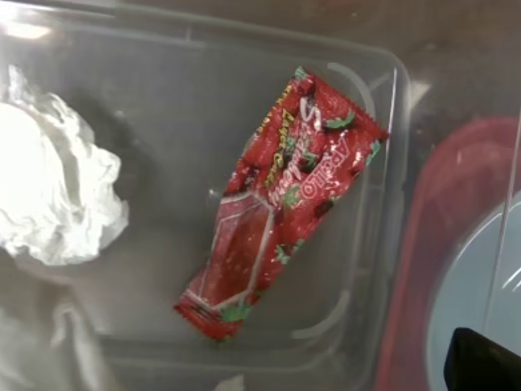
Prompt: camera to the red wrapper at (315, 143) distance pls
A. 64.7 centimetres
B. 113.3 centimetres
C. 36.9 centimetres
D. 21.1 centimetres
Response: D

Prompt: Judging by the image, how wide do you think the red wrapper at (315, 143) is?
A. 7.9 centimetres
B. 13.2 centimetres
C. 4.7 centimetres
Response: C

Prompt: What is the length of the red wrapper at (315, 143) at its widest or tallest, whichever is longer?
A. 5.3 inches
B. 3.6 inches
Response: A

